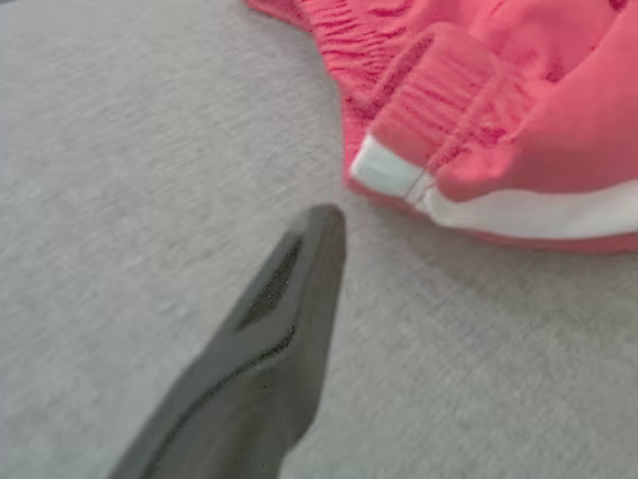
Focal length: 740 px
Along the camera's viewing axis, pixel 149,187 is 211mm out.
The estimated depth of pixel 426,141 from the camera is 152mm.
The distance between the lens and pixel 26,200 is 213mm.
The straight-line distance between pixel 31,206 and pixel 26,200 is 3mm.
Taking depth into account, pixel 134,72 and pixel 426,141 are 139mm apart.
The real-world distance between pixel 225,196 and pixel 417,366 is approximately 74mm.
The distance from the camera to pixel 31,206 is 211mm.
